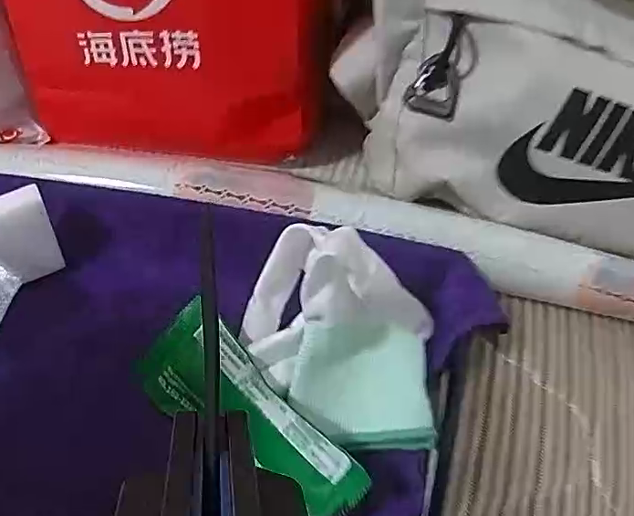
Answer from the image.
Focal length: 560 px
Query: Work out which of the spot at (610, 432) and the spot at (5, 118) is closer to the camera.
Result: the spot at (610, 432)
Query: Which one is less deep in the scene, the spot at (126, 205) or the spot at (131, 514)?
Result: the spot at (131, 514)
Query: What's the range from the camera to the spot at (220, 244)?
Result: 31.6 centimeters
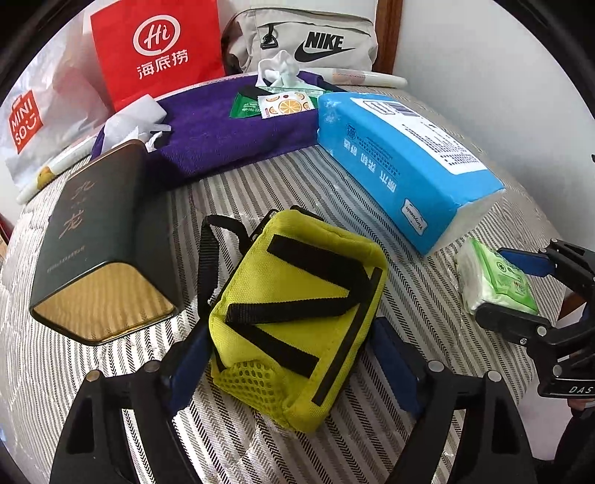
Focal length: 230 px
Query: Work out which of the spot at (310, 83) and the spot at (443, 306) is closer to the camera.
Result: the spot at (443, 306)
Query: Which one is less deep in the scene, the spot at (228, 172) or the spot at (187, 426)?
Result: the spot at (187, 426)
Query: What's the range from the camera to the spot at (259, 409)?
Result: 8.6 centimeters
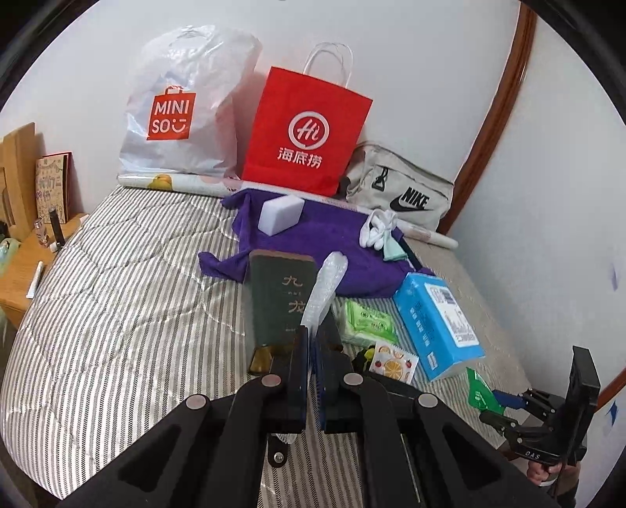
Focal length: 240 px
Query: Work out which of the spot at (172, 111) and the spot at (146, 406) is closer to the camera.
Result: the spot at (146, 406)
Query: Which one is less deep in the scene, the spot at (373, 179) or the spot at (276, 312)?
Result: the spot at (276, 312)
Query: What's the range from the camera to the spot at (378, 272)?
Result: 40.8 centimeters
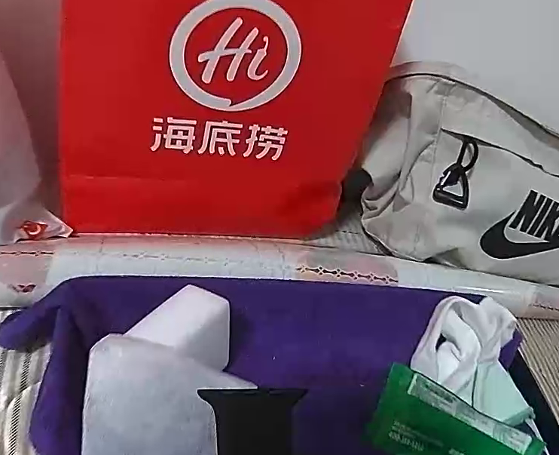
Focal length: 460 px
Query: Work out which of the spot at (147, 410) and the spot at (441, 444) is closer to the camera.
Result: the spot at (147, 410)
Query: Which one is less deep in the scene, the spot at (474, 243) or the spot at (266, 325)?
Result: the spot at (266, 325)
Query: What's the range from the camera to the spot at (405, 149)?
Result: 39.5 centimeters
